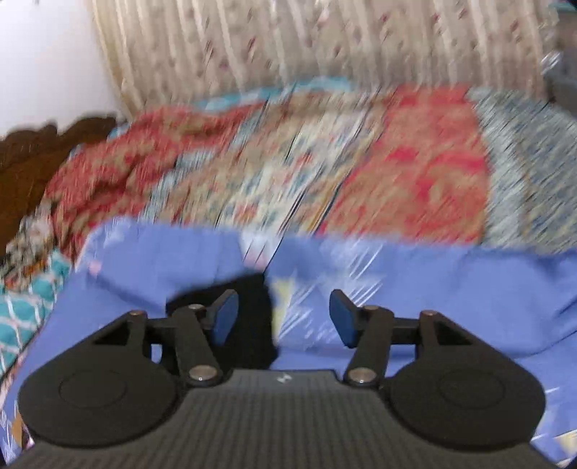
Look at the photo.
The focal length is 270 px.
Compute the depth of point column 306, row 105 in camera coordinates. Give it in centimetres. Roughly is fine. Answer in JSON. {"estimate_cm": 61}
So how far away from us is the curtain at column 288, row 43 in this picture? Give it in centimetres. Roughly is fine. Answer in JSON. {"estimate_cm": 73}
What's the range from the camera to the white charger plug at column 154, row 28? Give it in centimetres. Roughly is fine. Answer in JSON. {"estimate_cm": null}
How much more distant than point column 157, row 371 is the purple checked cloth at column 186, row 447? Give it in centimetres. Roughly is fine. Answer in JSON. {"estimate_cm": null}
